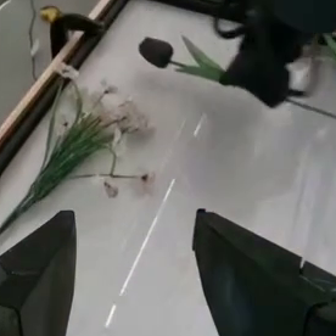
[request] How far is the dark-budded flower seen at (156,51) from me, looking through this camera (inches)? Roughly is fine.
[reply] It's about 20 in away.
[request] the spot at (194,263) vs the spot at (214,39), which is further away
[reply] The spot at (214,39), by depth.
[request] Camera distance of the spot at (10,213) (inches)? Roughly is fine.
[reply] Roughly 16 in.
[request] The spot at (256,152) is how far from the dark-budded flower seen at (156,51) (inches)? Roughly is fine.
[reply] roughly 7 in
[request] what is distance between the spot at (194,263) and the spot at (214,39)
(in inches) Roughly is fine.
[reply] It's about 14 in.
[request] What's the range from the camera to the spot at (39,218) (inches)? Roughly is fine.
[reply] That's 16 in.
